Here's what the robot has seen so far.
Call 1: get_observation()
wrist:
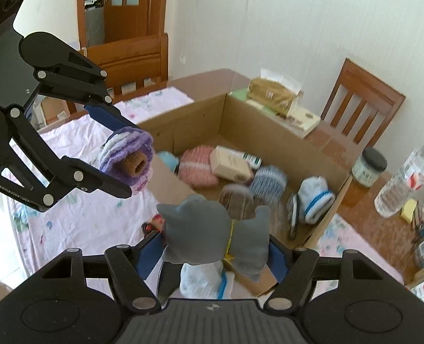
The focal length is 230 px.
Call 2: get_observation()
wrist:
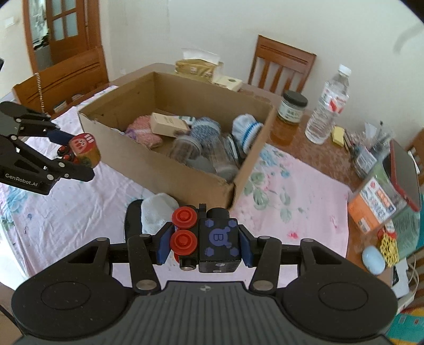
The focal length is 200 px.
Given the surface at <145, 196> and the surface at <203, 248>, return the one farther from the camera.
The surface at <145, 196> sits farther back.

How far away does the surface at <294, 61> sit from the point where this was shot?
Close to 94.1 centimeters.

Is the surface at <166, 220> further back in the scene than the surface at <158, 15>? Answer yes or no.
no

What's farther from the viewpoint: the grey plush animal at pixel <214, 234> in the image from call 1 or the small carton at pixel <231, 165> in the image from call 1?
Farther: the small carton

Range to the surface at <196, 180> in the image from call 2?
It's about 22.2 centimeters away.

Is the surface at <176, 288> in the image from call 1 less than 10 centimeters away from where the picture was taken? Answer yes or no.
no

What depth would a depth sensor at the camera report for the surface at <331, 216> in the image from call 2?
Depth: 30.7 centimeters.

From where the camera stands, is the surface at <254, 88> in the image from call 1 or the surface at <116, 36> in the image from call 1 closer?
The surface at <254, 88> in the image from call 1, it seems.

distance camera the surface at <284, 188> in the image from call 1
Depth: 38.4 centimeters.

